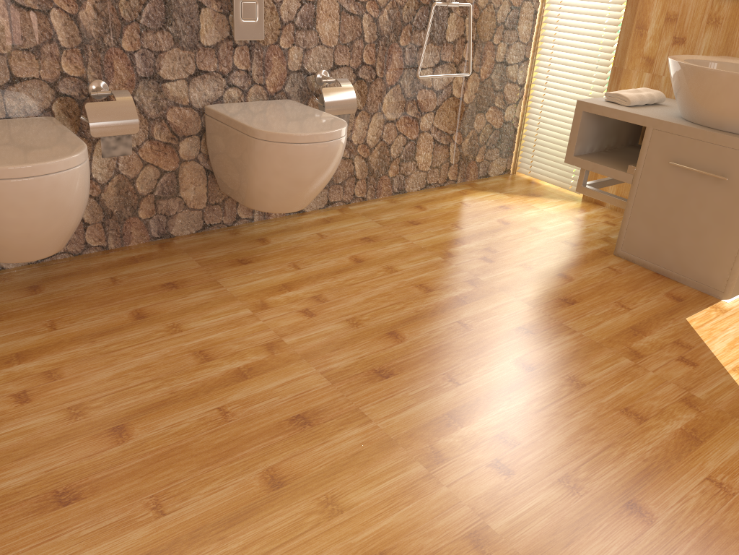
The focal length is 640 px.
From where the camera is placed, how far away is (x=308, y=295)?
216 centimetres

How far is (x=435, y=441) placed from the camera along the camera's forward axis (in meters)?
1.54

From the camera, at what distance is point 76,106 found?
2087mm

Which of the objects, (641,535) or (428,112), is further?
(428,112)

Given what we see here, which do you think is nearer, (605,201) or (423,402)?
(423,402)

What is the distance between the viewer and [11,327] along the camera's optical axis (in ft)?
6.11

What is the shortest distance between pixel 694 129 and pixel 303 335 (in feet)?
5.16

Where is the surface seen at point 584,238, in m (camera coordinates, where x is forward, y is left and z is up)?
(2.81, -0.94, 0.17)

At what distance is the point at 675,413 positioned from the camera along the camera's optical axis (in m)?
1.71

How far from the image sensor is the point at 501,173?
3534 millimetres

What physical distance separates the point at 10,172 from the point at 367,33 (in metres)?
1.58

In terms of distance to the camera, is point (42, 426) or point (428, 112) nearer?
point (42, 426)

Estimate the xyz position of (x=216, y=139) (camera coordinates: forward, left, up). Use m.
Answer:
(2.32, 0.55, 0.50)

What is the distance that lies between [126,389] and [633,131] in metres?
2.43

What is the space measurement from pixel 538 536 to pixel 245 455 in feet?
2.15

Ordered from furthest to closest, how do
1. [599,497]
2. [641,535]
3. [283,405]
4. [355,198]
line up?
[355,198]
[283,405]
[599,497]
[641,535]

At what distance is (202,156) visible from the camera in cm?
242

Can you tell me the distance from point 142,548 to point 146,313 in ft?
2.98

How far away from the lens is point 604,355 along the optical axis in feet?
6.40

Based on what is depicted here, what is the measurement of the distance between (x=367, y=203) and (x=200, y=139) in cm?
90

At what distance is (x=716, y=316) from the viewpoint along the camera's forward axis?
2.22 metres

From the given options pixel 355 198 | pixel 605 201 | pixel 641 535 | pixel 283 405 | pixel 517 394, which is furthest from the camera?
pixel 355 198

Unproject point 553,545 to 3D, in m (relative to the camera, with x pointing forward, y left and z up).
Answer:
(1.29, -0.37, -0.54)
